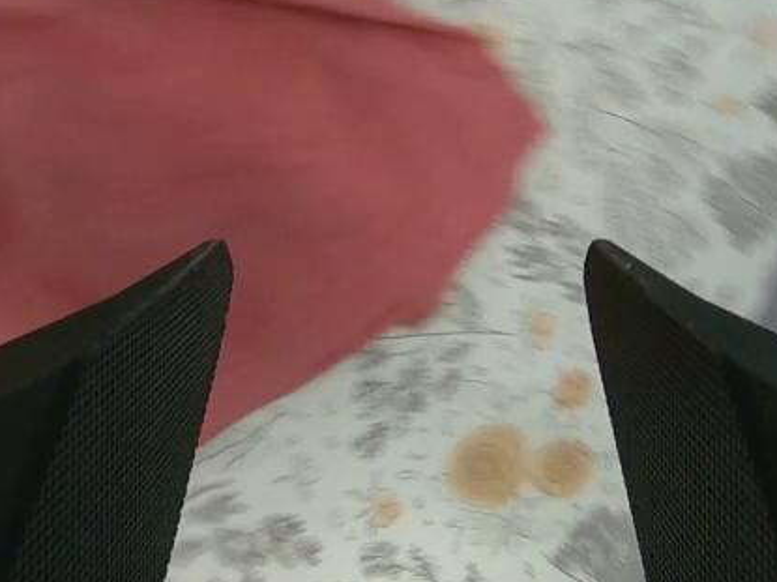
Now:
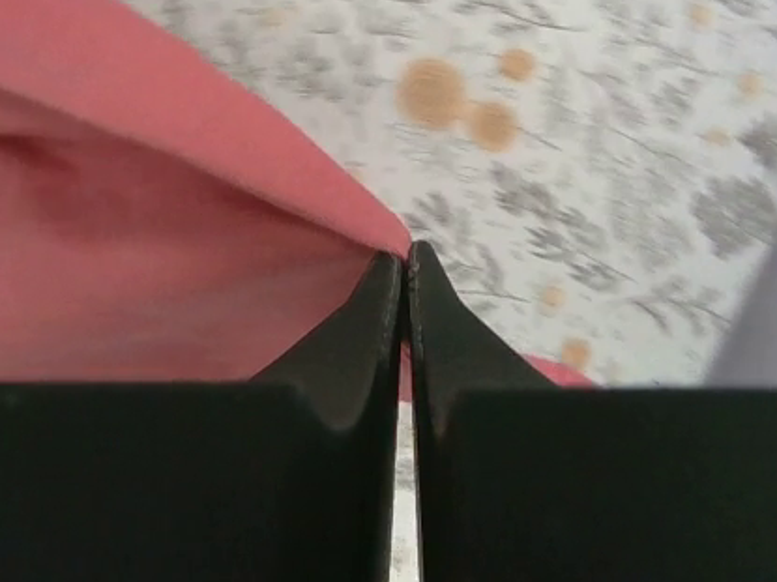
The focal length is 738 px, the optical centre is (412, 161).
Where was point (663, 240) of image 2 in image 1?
[672, 238]
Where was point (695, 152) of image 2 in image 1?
[704, 127]
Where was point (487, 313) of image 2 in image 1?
[465, 354]
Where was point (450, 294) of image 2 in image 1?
on the gripper
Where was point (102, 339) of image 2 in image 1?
out of view
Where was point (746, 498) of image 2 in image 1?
on the gripper
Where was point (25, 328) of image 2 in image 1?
out of view
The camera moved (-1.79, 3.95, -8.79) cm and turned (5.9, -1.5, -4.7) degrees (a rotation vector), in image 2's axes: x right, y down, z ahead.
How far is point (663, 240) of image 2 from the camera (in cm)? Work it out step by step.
Same point in image 1: (672, 238)
Lens distortion: small
With the camera's turn undone = (672, 238) rotated by (-5.9, 1.5, 4.7) degrees = (688, 340)
Parallax in y = 340 - 240 = 100 px
Pixels from centre = 340 - 161 = 179 px
Depth = (focal length * move down - pixels from centre * move ahead) / parallax = (738 * 3.95 - 179 * (-8.79)) / 100 = (2915.1 - (-1573.41)) / 100 = 4488.51 / 100 = 44.9 cm
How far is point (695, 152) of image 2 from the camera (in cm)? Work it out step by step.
Same point in image 1: (704, 127)
Lens distortion: small
With the camera's turn undone = (704, 127) rotated by (-5.9, 1.5, 4.7) degrees = (726, 228)
Parallax in y = 228 - 152 = 76 px
Pixels from centre = 228 - 161 = 67 px
Depth = (focal length * move down - pixels from centre * move ahead) / parallax = (738 * 3.95 - 67 * (-8.79)) / 76 = (2915.1 - (-588.93)) / 76 = 3504.03 / 76 = 46.1 cm
